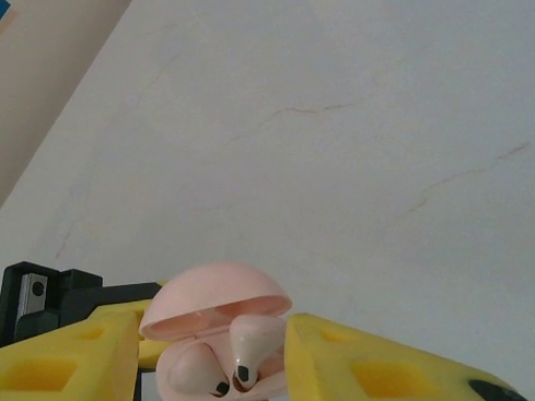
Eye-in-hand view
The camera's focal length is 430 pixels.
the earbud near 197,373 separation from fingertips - 3.4 centimeters
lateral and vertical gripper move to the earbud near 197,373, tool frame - left by 0.4 centimeters, down by 3.0 centimeters
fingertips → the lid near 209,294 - 2.6 centimeters
